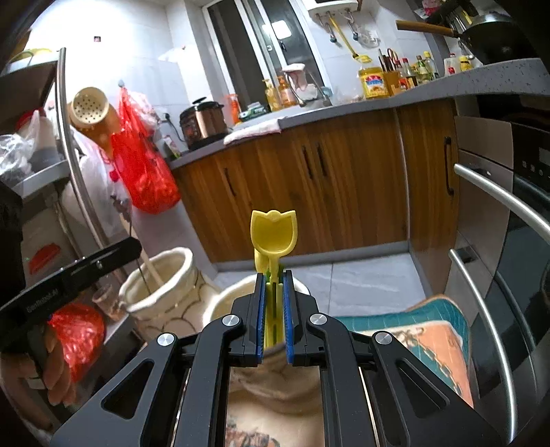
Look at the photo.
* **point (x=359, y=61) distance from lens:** 0.941 m.
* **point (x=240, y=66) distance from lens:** 1.335 m.
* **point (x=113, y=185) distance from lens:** 0.604 m.
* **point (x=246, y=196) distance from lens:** 1.064 m.
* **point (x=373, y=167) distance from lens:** 0.842 m.
